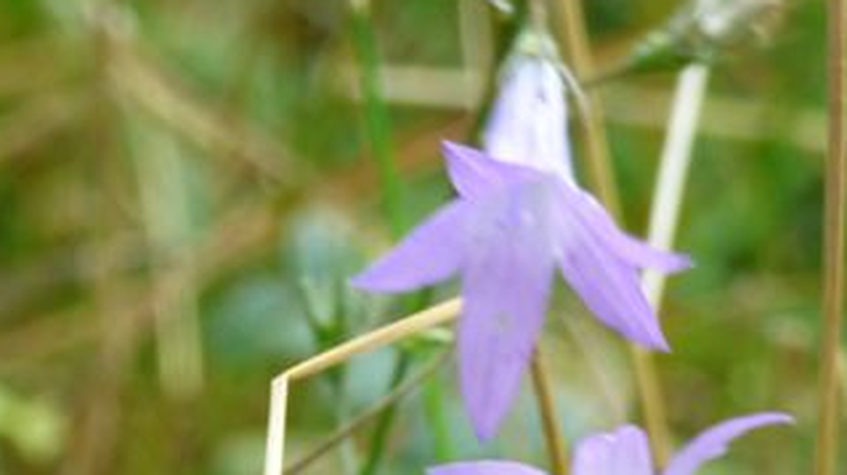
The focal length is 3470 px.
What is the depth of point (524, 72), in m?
0.211
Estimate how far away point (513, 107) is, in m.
0.210
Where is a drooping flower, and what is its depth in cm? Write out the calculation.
Position in the image: (519, 240)
Edges: (487, 436), (535, 43)
Size in the image = sqrt((535 - 487)^2 + (436 - 43)^2) = 396 px
True size: about 2.3 cm
Depth = focal length * true size / size in the image = 3470 * 2.3 / 396 = 20.2 cm
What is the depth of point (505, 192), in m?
0.199
